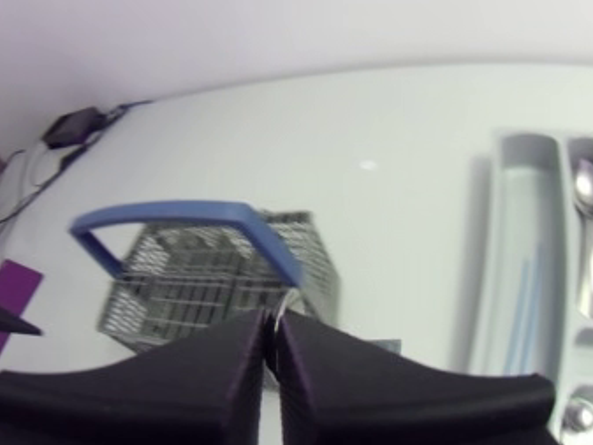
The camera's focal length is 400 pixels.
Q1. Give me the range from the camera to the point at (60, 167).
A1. 980 mm

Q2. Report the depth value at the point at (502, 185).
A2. 413 mm

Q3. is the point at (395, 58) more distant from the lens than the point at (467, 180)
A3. yes

